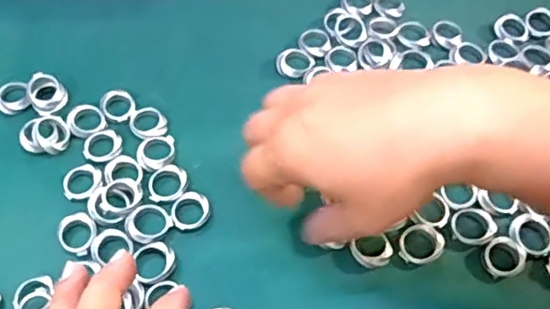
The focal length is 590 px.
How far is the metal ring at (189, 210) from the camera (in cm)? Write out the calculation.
Edge pixels: (190, 191), (190, 231)
Real size ≈ 2.4 cm
Size in pixels = 231 − 191 = 40 px
Distance from the camera = focal length × real size / size in pixels = 590 × 2.4 / 40 = 35.4 cm
